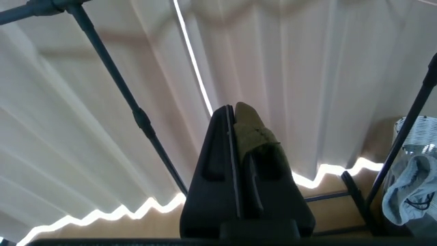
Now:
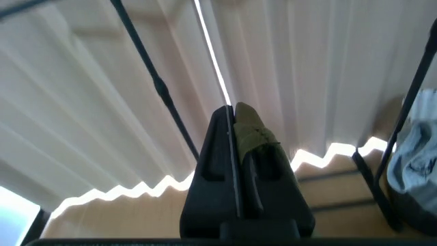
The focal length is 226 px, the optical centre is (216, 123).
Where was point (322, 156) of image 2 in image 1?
[312, 179]
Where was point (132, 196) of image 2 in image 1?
[110, 219]
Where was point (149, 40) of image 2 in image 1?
[129, 62]
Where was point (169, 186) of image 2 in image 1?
[152, 208]
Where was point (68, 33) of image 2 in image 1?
[34, 52]
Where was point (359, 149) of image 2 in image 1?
[348, 170]
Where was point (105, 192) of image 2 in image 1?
[81, 218]
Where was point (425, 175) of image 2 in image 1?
[421, 208]
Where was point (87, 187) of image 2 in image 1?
[60, 214]
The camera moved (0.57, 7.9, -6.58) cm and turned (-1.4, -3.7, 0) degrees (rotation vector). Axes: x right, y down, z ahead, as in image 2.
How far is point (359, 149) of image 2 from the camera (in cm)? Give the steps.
Same point in image 1: (348, 170)
Lens distortion: small
Without the rotation = (348, 170) rotated by (1.4, 3.7, 0) degrees = (368, 166)
Disparity in y = 166 - 149 = 17 px
Pixels from centre = 166 - 123 = 43 px
Depth = (focal length × move down - pixels from centre × move ahead) / disparity = (226 × 7.9 - 43 × (-6.58)) / 17 = (1785.4 - (-282.94)) / 17 = 2068.34 / 17 = 121.7 cm
